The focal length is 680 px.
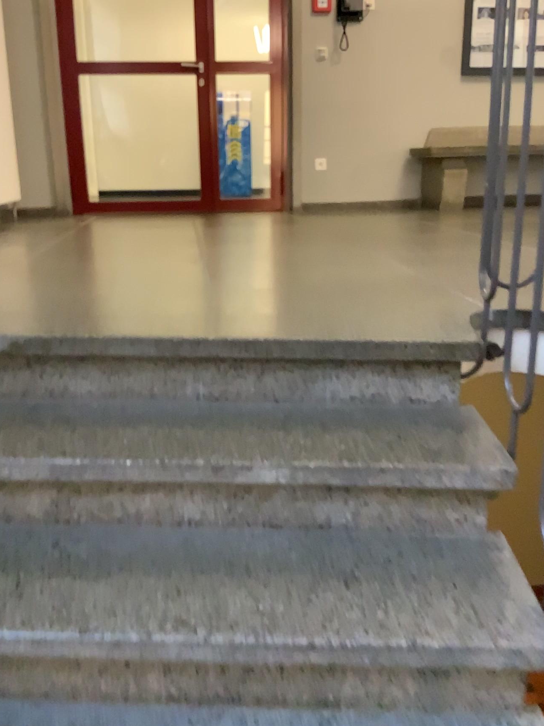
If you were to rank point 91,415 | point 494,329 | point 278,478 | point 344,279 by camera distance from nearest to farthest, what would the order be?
point 278,478 < point 494,329 < point 91,415 < point 344,279

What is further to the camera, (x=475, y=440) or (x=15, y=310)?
(x=15, y=310)

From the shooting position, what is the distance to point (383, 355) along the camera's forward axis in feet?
5.10

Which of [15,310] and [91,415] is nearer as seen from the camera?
[91,415]

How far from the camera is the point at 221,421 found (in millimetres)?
1523

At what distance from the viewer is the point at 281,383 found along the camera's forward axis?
1.66 metres

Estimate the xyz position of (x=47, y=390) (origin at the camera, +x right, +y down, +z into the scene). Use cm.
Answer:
(-55, 7, 167)

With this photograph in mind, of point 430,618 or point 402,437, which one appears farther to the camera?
point 402,437

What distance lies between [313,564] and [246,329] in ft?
1.88

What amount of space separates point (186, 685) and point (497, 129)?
117cm

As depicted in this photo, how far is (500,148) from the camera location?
1329mm

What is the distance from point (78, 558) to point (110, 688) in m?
0.24

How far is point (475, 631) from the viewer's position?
1111mm

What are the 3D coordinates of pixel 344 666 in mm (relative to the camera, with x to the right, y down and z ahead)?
(120, 497, 1143)

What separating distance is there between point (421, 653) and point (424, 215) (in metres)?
3.62

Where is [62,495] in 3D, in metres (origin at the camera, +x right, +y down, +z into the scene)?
(-0.44, 0.28, 1.44)

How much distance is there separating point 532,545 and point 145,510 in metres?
0.76

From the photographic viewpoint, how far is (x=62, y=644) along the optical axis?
3.65ft

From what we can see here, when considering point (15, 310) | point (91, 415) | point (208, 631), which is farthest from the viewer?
point (15, 310)

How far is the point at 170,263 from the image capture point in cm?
263

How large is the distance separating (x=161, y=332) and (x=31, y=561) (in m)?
0.57

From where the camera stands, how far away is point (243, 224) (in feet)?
13.6

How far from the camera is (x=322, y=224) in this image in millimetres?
4102
